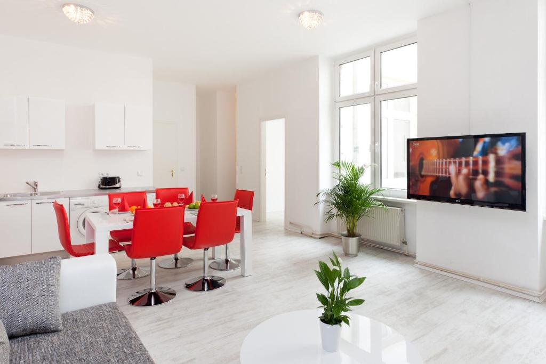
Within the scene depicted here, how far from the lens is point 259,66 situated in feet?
19.9

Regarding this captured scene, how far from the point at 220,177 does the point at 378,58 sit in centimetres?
449

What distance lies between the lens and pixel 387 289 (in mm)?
3418

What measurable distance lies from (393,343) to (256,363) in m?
0.67

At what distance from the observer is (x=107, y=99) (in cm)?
529

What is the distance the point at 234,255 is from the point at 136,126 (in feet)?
8.45

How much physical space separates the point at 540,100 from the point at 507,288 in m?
1.81

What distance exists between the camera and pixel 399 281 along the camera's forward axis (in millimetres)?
3625

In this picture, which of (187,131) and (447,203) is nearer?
(447,203)

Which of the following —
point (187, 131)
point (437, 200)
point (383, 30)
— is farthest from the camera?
point (187, 131)

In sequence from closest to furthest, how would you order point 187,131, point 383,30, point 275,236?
point 383,30 < point 275,236 < point 187,131

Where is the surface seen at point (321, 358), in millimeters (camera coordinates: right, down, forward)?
(218, 791, 1521)

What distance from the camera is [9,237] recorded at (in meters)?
4.20

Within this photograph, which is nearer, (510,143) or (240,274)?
(510,143)

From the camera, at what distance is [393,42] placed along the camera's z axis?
4.75m

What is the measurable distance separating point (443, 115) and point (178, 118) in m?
5.33

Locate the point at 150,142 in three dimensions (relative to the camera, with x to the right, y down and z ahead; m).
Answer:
(-1.99, -0.64, 5.54)

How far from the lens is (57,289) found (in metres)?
1.74

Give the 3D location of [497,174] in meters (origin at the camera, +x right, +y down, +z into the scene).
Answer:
(2.11, -0.08, 3.21)

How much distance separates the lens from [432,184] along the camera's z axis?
3.76 metres

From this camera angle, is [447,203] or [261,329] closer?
[261,329]

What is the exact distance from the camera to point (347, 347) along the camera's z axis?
162 cm

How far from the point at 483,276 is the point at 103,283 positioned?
3.55m
